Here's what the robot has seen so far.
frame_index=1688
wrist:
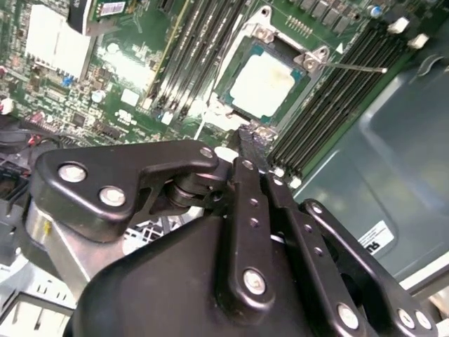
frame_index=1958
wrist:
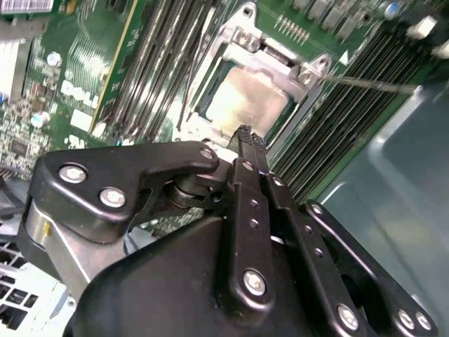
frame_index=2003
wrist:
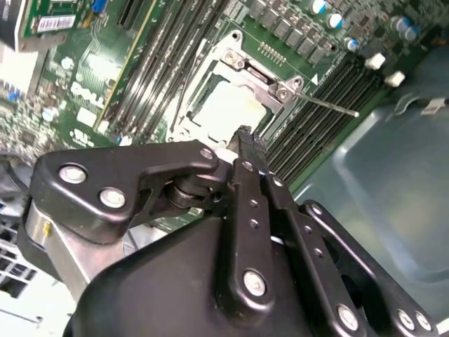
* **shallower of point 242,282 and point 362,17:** Point 242,282
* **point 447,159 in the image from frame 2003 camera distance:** 5.8 inches
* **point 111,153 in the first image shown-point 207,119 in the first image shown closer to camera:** Point 111,153 in the first image shown
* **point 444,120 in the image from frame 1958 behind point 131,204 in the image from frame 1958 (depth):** 3.4 inches
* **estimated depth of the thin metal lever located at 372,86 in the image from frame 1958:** 7.0 inches
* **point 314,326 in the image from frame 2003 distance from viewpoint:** 2.6 inches
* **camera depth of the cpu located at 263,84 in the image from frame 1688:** 9.0 inches
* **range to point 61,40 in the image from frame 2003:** 6.6 inches
